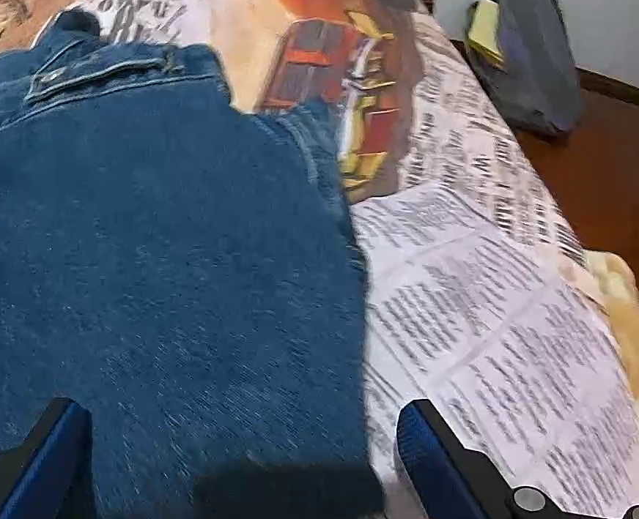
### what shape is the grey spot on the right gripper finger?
it's round.

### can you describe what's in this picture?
a piece of blue denim clothing lies on a newspaper-print cover between two dark gripper fingers, with a dark grey bag-like object on the brown floor behind.

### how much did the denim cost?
i can't tell the price from the photo.

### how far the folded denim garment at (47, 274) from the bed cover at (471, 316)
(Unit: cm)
about 16.1 cm

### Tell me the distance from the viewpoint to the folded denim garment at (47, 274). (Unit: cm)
about 13.2 cm

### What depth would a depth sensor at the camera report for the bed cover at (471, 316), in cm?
about 17.7 cm

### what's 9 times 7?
9 times 7 is 63.

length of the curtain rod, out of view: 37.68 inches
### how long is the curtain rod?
37.68 inches

